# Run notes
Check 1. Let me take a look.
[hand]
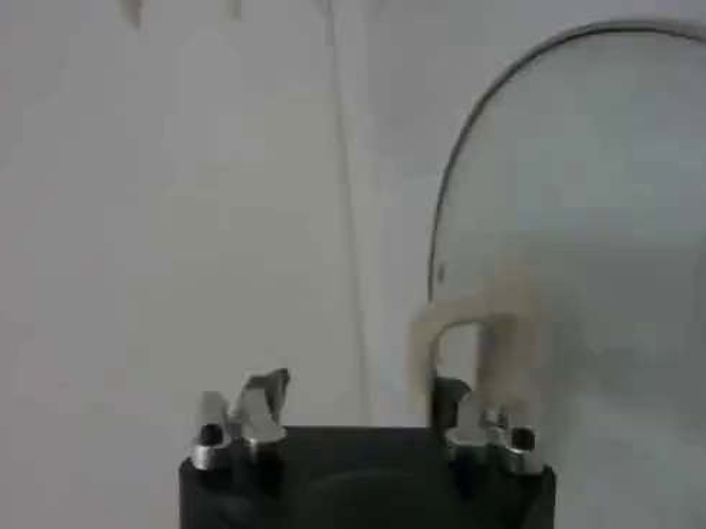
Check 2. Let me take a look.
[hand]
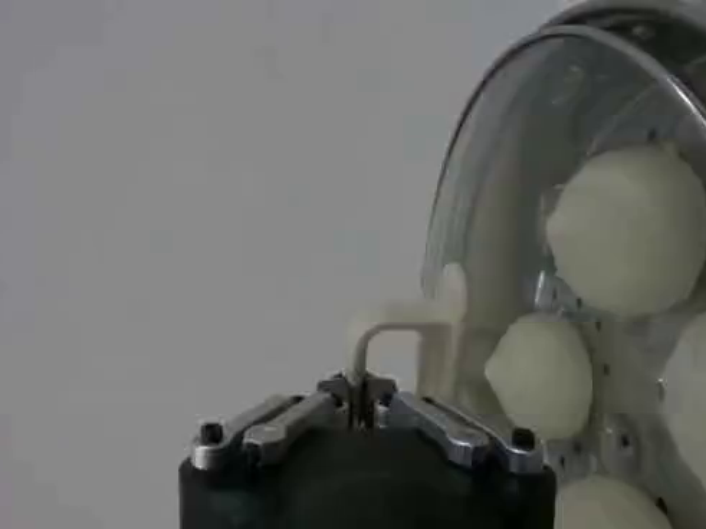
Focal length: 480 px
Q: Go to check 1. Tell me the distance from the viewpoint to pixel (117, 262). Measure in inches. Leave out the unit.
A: 23
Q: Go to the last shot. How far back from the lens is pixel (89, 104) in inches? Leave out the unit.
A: 19
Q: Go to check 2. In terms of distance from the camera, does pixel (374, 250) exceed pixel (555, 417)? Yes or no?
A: yes
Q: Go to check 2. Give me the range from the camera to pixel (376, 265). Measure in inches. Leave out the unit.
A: 22
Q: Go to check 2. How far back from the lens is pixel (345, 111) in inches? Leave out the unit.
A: 20
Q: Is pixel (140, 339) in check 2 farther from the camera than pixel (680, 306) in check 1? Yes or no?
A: yes
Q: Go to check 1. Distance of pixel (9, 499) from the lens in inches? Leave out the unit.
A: 23
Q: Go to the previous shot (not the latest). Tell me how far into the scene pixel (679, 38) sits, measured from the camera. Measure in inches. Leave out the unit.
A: 6
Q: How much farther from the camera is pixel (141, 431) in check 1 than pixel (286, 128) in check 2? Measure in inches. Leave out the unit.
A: 4
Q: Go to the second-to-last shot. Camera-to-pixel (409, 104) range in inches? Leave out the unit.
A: 15
